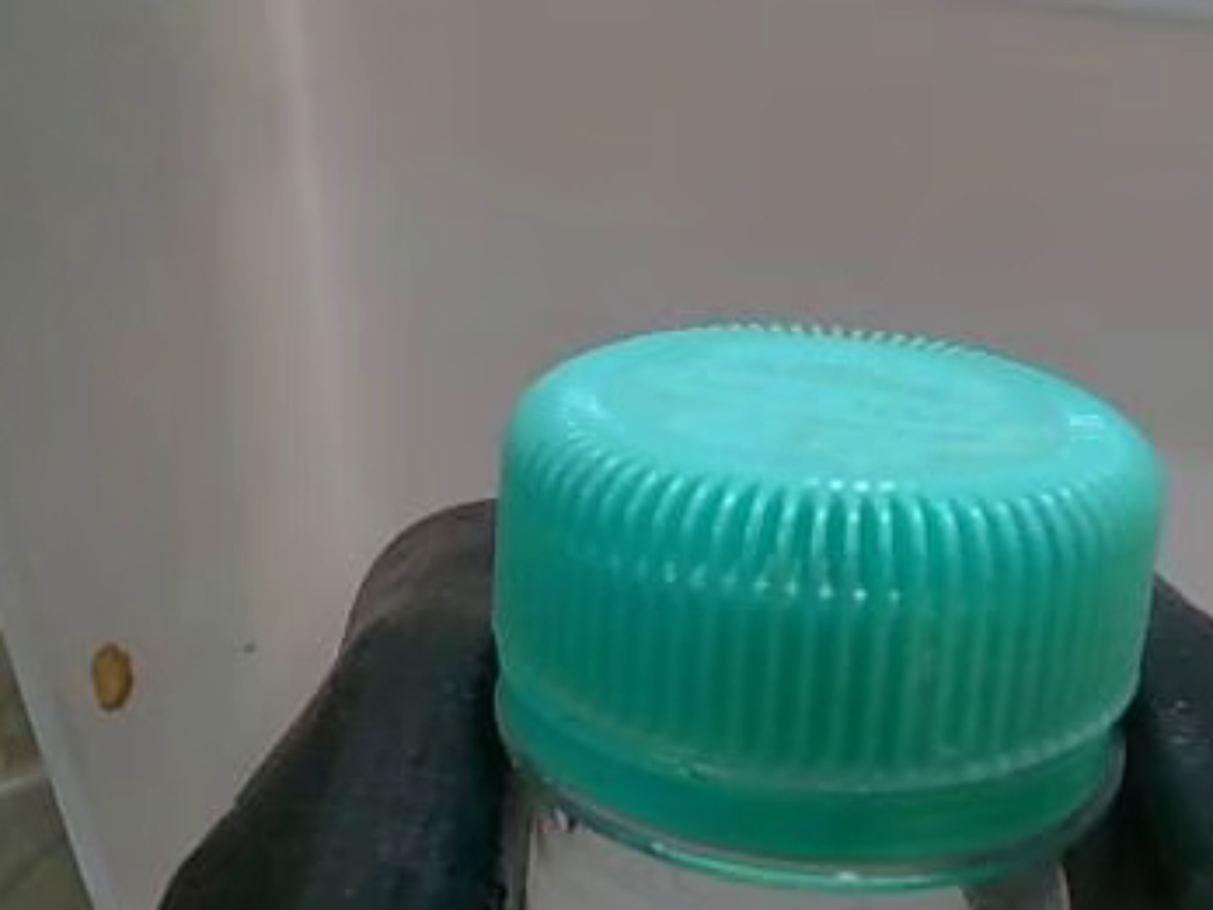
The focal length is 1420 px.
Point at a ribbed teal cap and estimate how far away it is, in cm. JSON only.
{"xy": [827, 577], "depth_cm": 5.8}
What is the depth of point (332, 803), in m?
0.063
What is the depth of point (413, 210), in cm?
25.5
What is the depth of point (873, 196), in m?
0.210
